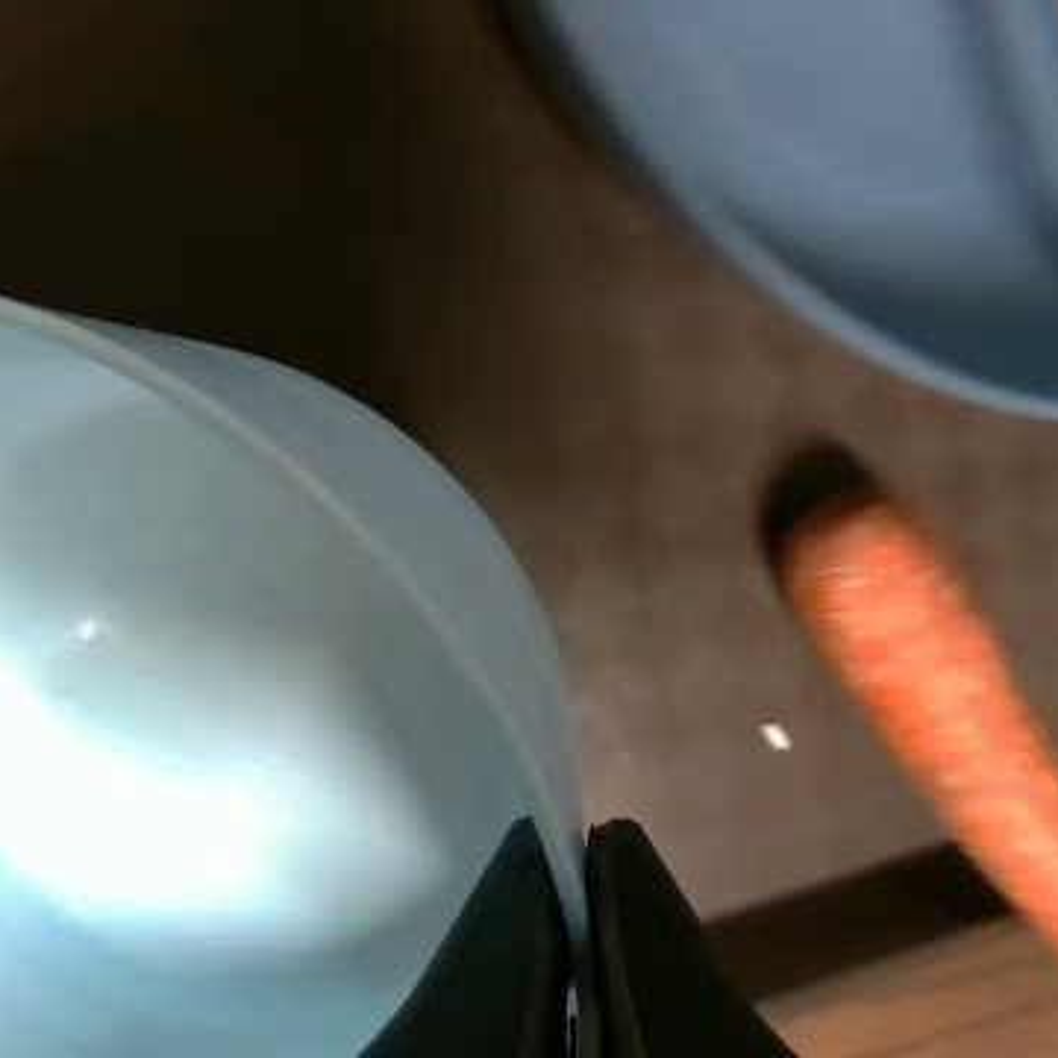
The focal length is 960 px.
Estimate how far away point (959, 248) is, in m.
0.182
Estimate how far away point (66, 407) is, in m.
0.117
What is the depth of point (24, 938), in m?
0.130
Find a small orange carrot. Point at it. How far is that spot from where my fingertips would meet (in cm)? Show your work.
Where the fingertips would meet: at (556, 868), depth: about 9.5 cm
Small orange carrot: at (906, 645), depth: about 15.9 cm
Ahead = object depth - fingertip depth = 15.9 - 9.5 = 6.4 cm
Right of the fingertips: about 5.8 cm
Down from the fingertips: about -1.5 cm
Straight-line distance = sqrt(ahead^2 + right^2 + down^2) = sqrt(6.4^2 + 5.8^2 + (-1.5)^2) = 8.8 cm
